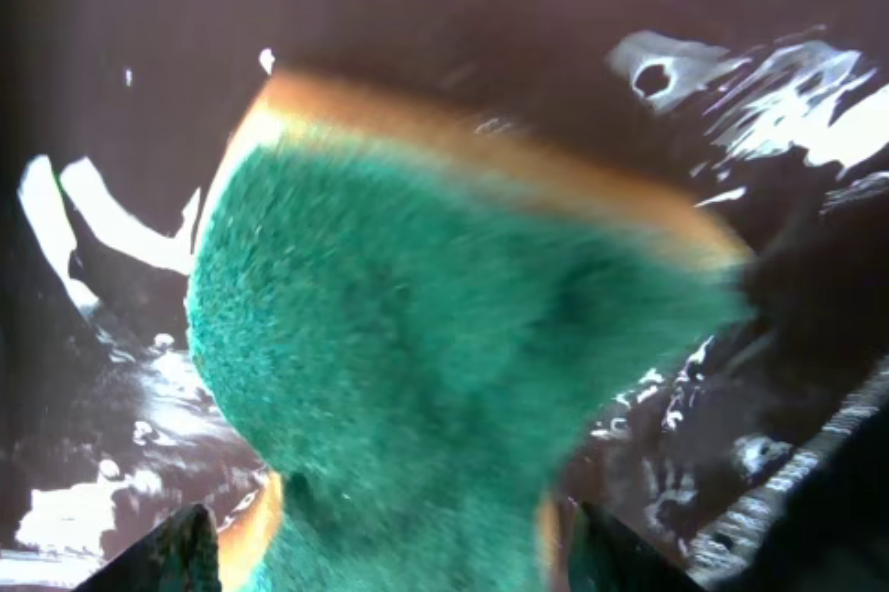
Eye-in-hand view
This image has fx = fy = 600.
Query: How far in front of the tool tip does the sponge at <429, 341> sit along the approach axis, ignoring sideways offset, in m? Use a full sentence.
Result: The fingertips would draw even with the sponge at <429, 341> after a forward move of 0.006 m.
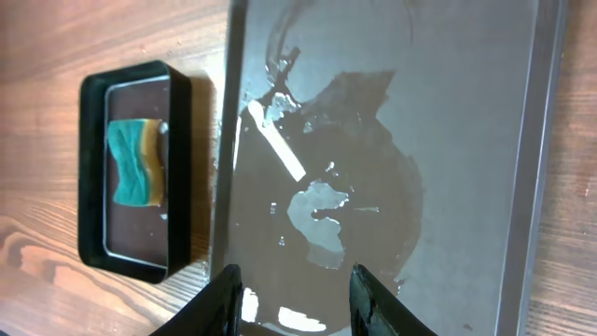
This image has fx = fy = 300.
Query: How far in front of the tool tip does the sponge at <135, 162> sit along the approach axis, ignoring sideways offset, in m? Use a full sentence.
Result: The fingertips would draw even with the sponge at <135, 162> after a forward move of 0.278 m.
